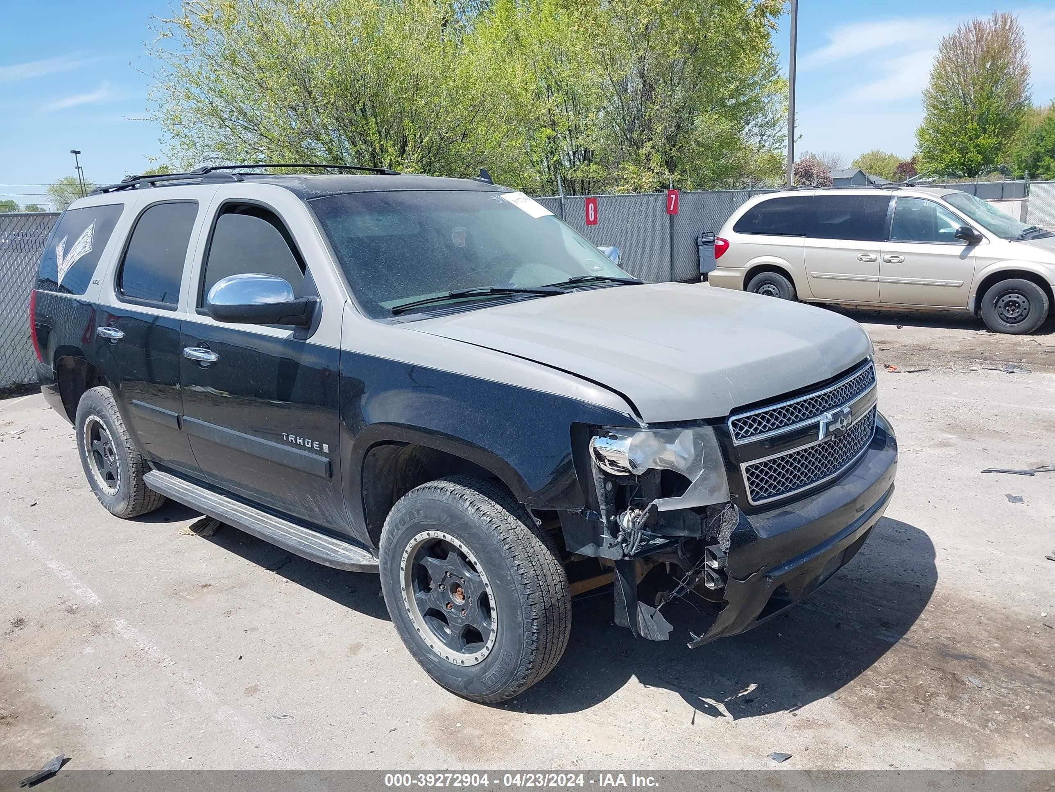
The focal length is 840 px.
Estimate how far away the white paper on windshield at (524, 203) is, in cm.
466.4
